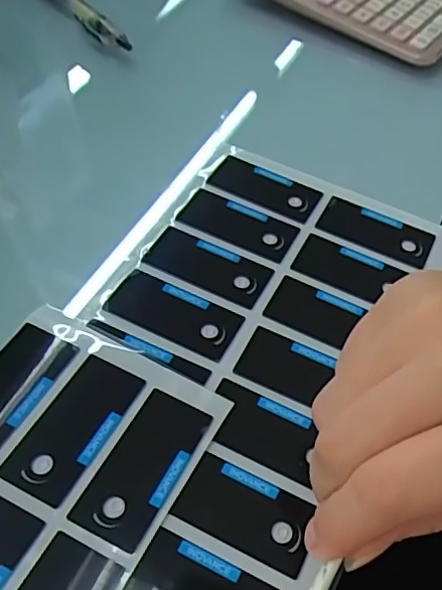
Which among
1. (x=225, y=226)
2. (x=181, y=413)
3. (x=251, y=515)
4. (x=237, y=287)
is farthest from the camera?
(x=225, y=226)

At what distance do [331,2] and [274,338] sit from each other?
29.1 cm

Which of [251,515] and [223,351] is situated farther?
[223,351]

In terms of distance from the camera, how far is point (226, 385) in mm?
235

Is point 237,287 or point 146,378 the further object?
point 237,287

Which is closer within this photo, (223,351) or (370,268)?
(223,351)

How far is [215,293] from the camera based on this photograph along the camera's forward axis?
0.869 feet

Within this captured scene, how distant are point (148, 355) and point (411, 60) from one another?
29.5 cm

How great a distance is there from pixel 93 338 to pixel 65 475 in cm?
6.1

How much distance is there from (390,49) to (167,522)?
13.91 inches

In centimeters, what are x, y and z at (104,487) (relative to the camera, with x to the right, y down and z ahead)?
(-4.3, 7.1, 20.5)

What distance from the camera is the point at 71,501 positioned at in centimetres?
20.1

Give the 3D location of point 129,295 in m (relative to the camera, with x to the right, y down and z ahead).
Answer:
(-0.042, 0.001, 0.263)

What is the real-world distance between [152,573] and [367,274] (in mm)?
170

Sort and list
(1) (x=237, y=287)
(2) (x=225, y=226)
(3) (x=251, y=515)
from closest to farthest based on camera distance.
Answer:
(3) (x=251, y=515) → (1) (x=237, y=287) → (2) (x=225, y=226)

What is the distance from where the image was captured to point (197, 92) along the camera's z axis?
110.8cm

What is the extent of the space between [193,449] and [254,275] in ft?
0.311

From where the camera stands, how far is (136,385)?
0.760ft

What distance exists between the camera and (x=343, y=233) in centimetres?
29.4

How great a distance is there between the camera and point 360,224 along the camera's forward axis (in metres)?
0.302

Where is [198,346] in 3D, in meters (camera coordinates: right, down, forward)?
(-0.010, 0.023, 0.246)

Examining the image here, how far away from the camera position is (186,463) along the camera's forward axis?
0.212m

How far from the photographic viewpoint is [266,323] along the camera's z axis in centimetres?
25.6
